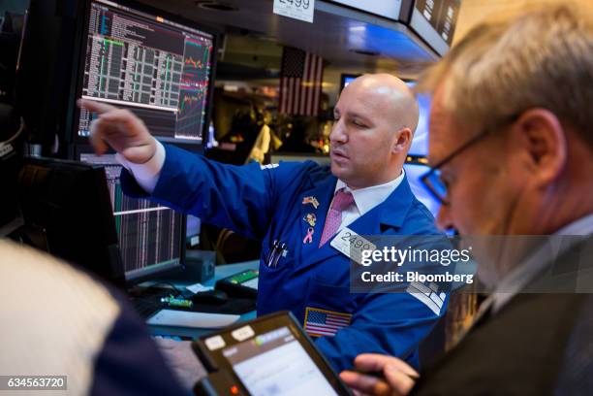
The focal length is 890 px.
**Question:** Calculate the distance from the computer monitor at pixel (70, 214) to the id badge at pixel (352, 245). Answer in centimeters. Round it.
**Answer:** about 69 centimeters

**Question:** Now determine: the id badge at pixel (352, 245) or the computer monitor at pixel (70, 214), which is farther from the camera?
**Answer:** the id badge

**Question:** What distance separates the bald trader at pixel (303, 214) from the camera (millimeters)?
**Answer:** about 2094 millimeters

